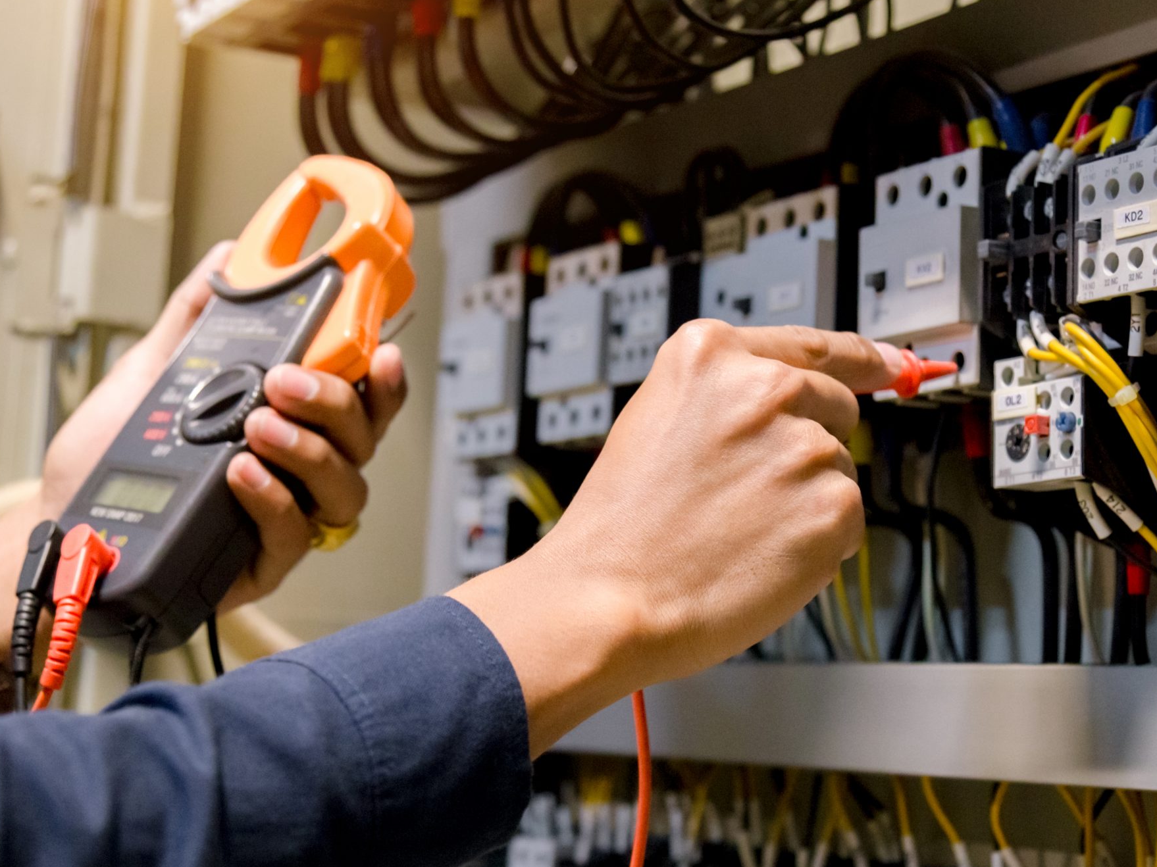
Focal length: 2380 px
Question: In this image, is the black probe connector seen at column 33, row 601 over 54 cm away from the camera? True or false?
Answer: true

Question: Note to self: check how much farther pixel column 272, row 445 is from the camera than pixel column 41, row 767.
Answer: 26.1 cm

Question: Is pixel column 634, row 633 more in the foreground than pixel column 926, row 315? True or false?
Answer: true

Question: Range to the red probe connector seen at column 73, row 600?
Answer: 84.6 cm

